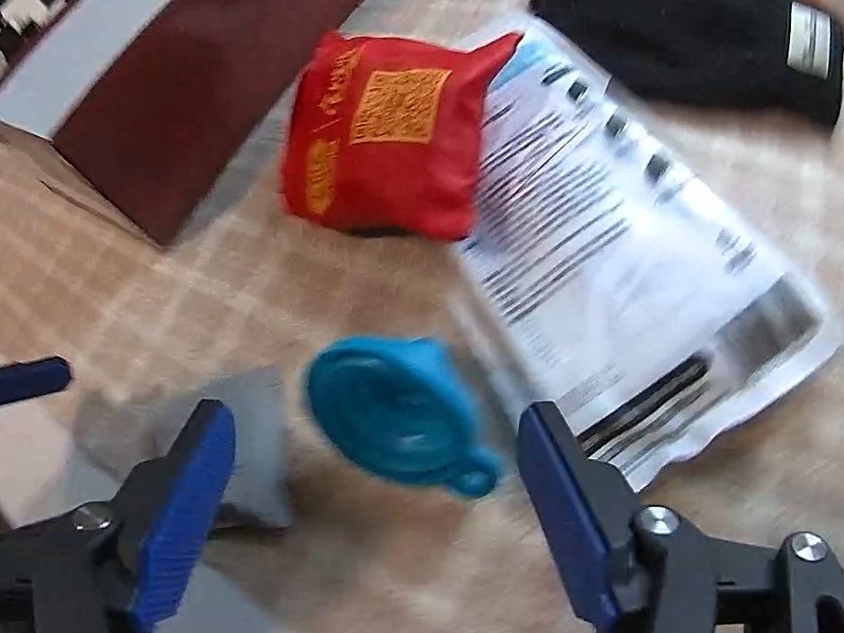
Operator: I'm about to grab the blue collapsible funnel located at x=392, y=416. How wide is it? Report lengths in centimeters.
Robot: About 6.3 centimeters
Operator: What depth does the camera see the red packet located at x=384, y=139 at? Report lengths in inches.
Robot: About 8.3 inches
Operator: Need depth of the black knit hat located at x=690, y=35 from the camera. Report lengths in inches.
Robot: About 9.0 inches
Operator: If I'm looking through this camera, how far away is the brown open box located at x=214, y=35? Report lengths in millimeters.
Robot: About 278 millimeters
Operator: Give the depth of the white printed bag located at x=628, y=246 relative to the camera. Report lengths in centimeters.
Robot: About 18.6 centimeters
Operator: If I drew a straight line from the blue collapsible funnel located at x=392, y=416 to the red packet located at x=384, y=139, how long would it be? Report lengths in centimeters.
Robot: About 10.5 centimeters
